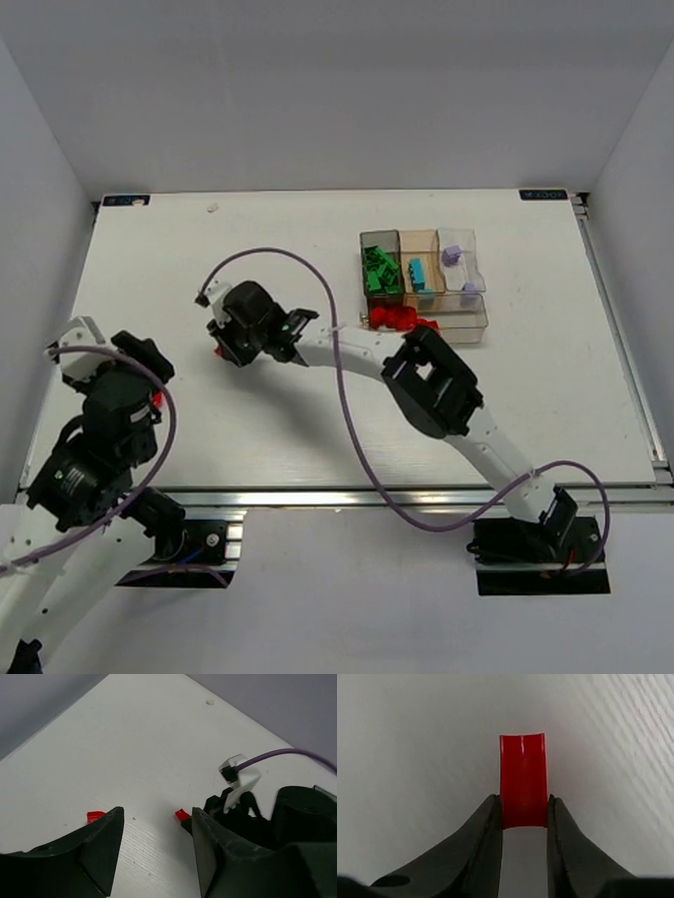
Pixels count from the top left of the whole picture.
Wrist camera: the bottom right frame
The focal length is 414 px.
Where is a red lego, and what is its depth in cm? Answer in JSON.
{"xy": [525, 771], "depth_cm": 14.6}
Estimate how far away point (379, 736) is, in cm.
17.1
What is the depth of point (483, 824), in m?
0.113
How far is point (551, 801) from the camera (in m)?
0.140
